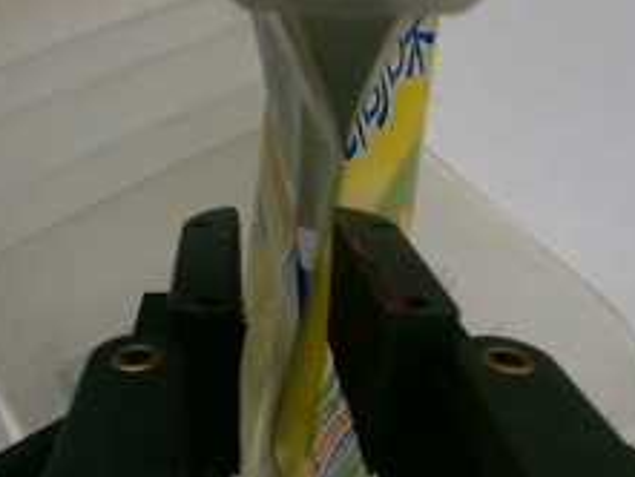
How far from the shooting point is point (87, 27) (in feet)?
0.81

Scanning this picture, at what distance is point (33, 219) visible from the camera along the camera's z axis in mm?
228

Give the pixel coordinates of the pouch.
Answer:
(360, 127)

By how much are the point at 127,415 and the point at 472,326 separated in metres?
0.19

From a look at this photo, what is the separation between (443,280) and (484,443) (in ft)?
0.59

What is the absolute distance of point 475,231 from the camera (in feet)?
0.85

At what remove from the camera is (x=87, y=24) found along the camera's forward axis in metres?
0.24

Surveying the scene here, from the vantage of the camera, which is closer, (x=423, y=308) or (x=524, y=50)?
(x=423, y=308)

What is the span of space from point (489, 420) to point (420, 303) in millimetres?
19

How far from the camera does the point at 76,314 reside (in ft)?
0.69

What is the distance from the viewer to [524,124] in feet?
0.98

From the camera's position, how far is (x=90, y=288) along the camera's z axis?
0.712 feet

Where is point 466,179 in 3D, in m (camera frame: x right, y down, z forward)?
(0.062, -0.025, 0.274)

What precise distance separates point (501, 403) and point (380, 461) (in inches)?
0.87

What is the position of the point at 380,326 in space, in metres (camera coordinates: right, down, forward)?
(0.008, 0.011, 0.080)

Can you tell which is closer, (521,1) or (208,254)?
(208,254)

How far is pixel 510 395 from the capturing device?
6.9 centimetres

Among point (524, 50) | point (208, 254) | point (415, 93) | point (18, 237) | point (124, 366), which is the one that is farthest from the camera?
point (524, 50)
